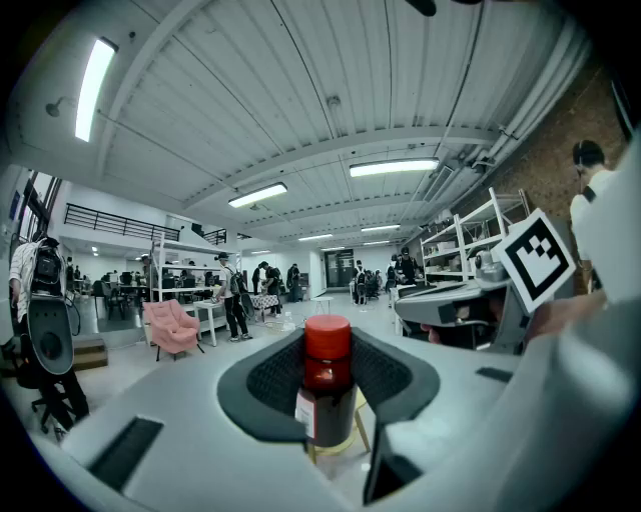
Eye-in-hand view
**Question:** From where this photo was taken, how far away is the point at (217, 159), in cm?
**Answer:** 177.5 cm

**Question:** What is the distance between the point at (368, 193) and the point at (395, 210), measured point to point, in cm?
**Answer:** 145.6 cm

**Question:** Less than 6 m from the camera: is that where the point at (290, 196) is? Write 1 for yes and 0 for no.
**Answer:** 1

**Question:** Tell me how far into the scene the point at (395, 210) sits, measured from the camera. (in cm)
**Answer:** 414.4 cm

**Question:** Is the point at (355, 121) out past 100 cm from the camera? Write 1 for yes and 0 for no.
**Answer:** 1

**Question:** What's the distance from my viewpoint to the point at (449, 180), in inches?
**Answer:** 86.6 in

